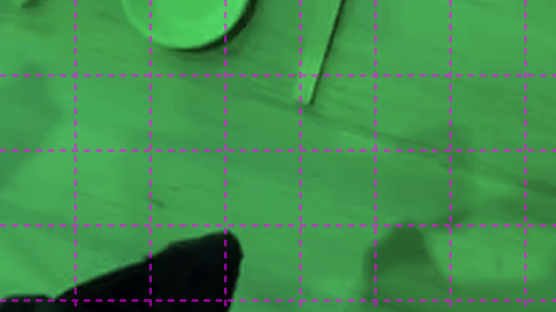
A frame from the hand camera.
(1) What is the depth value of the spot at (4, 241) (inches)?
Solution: 18.2 inches
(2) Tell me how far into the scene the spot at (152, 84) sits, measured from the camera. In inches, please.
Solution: 17.4 inches
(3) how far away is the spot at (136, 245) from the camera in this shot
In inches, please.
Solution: 17.3 inches
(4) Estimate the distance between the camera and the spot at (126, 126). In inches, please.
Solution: 17.5 inches
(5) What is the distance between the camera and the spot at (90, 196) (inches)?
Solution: 17.7 inches
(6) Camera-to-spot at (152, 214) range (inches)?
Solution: 17.3 inches
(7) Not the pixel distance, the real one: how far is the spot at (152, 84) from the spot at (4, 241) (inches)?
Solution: 5.2 inches
